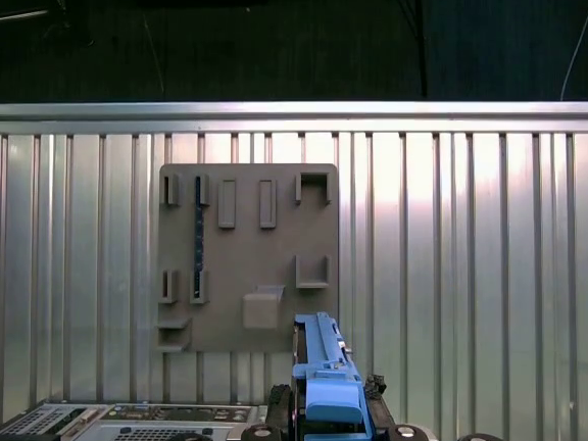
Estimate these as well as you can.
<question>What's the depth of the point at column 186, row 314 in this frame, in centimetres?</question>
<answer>45.7 centimetres.</answer>
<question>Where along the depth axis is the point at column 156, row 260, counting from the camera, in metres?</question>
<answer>0.471 metres.</answer>
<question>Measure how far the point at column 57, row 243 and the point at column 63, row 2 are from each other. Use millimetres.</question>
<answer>1129 millimetres.</answer>
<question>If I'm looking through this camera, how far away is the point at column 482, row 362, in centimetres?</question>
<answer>45.6 centimetres.</answer>
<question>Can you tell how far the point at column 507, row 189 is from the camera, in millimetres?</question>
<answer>469 millimetres.</answer>
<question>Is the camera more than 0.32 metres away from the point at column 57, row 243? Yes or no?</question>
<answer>Yes.</answer>
